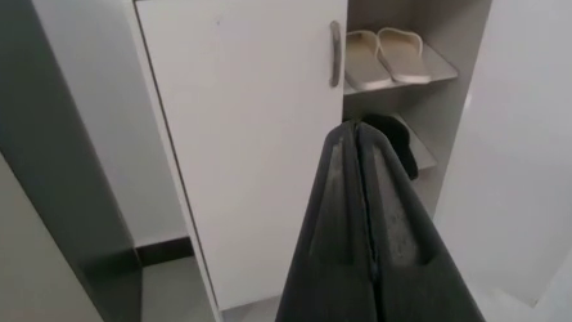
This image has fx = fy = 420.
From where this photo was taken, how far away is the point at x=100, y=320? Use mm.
approximately 738 millimetres
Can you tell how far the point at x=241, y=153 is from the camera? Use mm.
approximately 582 millimetres
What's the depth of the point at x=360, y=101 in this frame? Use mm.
approximately 889 millimetres
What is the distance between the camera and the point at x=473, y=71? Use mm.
approximately 614 millimetres
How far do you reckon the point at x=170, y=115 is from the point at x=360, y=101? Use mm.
approximately 480 millimetres
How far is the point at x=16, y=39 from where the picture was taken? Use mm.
approximately 573 millimetres
